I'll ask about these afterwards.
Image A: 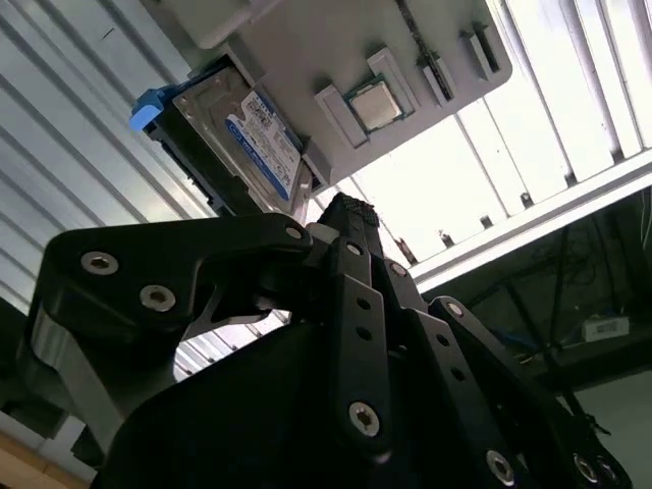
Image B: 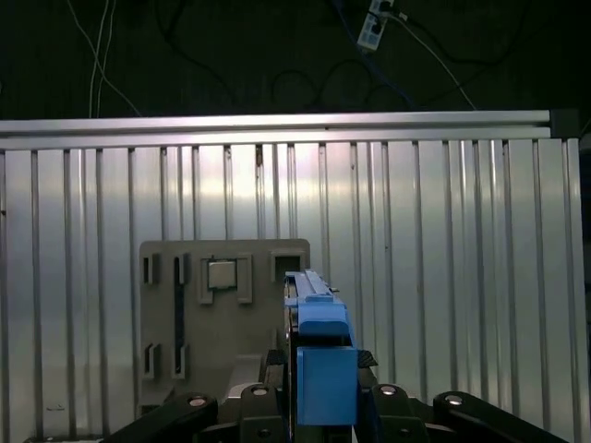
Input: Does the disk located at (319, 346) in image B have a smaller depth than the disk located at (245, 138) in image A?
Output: Yes
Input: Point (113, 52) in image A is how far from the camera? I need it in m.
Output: About 0.319 metres
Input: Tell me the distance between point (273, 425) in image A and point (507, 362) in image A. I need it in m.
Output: About 0.068 metres
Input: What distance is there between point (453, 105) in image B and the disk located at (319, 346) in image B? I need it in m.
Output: About 1.411 metres
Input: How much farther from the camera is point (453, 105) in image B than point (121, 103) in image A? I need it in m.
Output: 0.983 metres
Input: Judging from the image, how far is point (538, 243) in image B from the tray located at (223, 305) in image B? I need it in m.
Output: About 0.414 metres
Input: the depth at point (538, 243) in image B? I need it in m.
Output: About 0.474 metres
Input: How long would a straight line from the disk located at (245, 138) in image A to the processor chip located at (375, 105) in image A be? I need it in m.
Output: About 0.126 metres
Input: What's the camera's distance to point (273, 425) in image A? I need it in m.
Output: About 0.065 metres
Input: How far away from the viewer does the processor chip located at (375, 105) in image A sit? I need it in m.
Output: About 0.315 metres
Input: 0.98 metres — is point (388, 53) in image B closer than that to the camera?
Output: No
